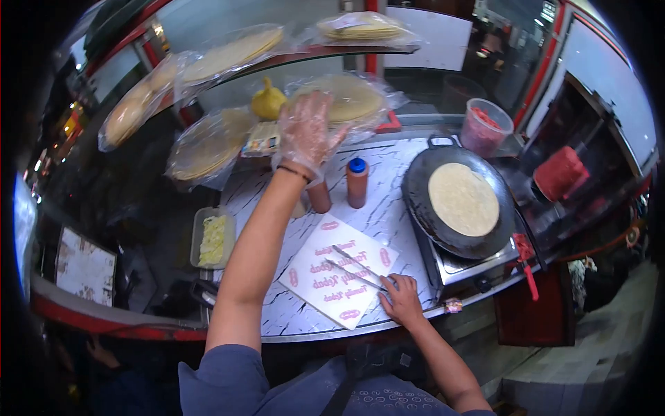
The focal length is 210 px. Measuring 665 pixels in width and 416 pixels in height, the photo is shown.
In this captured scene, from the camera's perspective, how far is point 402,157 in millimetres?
750

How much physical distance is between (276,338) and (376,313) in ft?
0.932

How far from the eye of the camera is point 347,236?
62.6 cm

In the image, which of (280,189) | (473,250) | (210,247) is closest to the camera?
(280,189)

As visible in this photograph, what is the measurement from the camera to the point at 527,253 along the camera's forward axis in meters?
0.482

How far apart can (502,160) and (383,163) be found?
52.1 centimetres

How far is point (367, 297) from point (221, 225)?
0.512 meters

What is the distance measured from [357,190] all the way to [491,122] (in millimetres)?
633

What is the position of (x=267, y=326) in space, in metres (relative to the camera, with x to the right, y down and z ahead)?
(-0.208, 0.316, 0.523)

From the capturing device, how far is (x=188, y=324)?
42.4cm

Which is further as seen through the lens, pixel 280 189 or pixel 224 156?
pixel 224 156

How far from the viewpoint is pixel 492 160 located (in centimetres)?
68.4

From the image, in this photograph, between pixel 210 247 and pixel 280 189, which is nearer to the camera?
pixel 280 189

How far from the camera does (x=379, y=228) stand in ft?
2.070

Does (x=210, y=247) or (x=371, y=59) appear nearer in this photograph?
(x=371, y=59)

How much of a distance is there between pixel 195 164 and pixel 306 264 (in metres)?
0.406

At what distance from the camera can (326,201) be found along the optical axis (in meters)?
0.614

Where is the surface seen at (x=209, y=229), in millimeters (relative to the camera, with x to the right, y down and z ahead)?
(-443, 47, 625)

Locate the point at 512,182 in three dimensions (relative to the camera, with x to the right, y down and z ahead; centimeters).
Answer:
(74.2, -14.3, 69.1)

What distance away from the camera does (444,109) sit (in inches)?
33.10

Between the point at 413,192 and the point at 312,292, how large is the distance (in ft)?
1.233

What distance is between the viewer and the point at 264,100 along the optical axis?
1.506ft

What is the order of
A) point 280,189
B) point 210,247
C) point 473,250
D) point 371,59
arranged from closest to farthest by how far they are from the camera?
point 280,189, point 473,250, point 371,59, point 210,247
